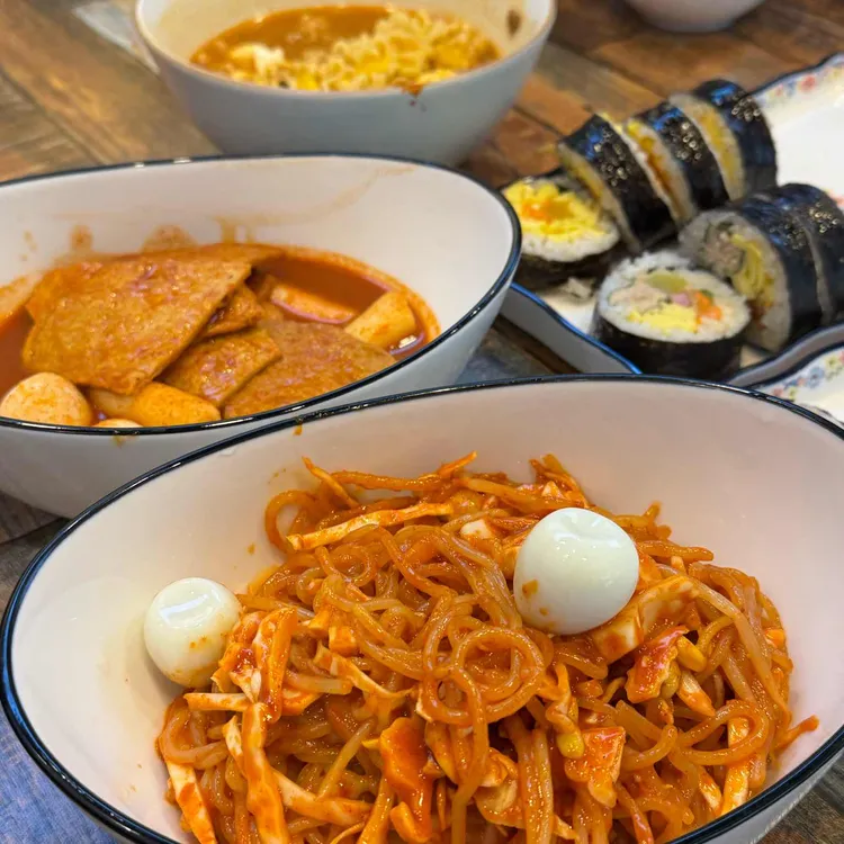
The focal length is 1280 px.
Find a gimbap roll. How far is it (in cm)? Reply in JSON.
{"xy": [672, 317], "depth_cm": 39.6}
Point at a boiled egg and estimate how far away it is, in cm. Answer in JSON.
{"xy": [574, 572], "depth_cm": 26.1}
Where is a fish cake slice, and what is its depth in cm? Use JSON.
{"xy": [131, 321], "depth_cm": 35.5}
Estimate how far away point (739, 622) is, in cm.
27.7
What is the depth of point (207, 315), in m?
0.356
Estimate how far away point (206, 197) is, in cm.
39.9
